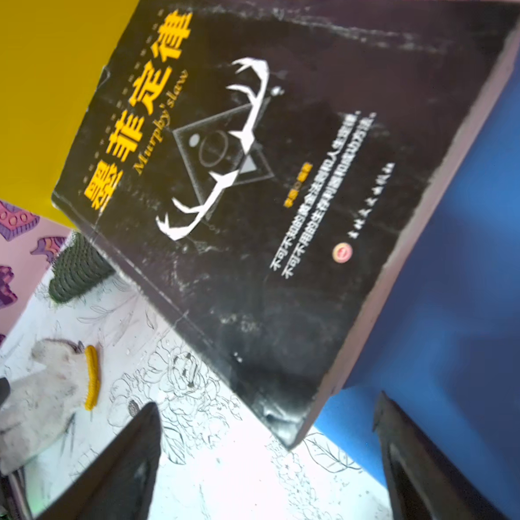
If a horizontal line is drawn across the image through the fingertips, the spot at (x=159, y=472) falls below it.
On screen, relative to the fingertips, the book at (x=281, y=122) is higher.
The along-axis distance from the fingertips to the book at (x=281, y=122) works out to 3 in.
